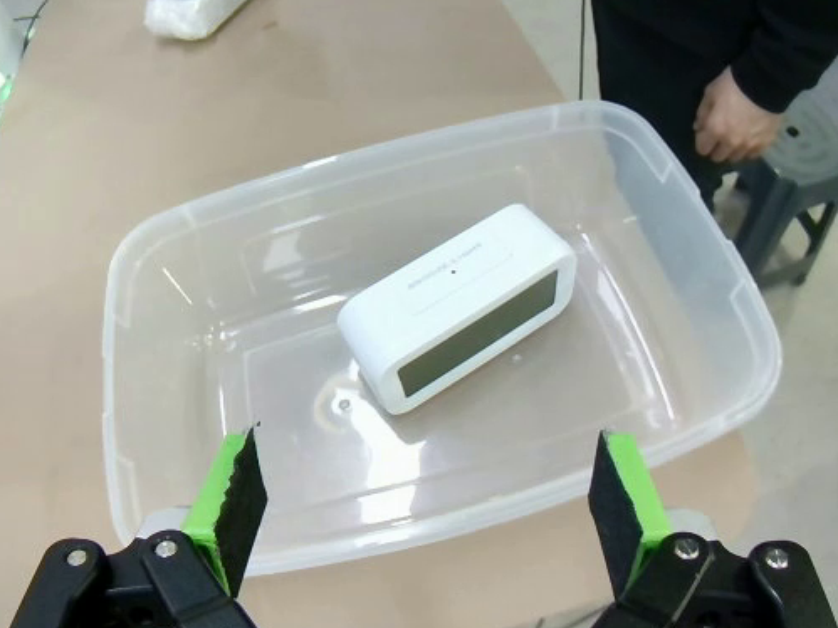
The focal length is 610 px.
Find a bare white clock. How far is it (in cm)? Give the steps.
Pixel: (459, 304)
Opposite edges: (359, 367), (565, 241)
Size in pixels = √((565 − 359)² + (367 − 241)²) = 241 px
Actual size ≈ 13.3 cm
Depth = focal length × actual size ÷ size in pixels = 610 × 13.3 ÷ 241 = 33.7 cm
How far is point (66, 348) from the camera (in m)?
0.42
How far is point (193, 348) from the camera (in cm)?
39.3
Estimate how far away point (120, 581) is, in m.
0.09
